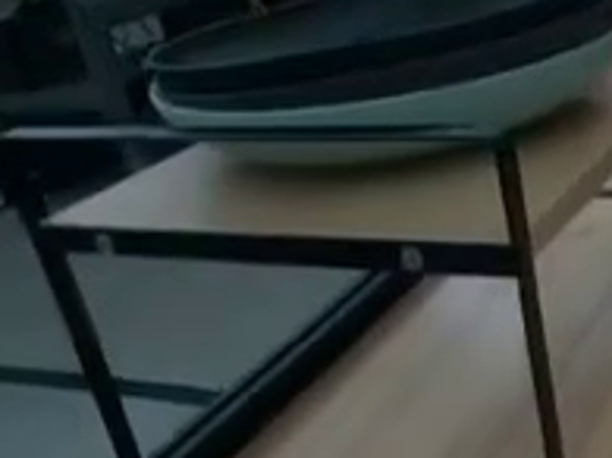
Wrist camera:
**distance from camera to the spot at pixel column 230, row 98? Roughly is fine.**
37 centimetres

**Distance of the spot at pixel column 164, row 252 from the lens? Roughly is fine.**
38 centimetres

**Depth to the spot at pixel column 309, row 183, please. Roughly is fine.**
39 centimetres

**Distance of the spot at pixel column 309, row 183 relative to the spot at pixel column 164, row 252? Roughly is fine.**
6 centimetres

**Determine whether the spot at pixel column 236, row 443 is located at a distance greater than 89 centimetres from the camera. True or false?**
false

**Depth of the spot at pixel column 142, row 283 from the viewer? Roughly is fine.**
323 centimetres

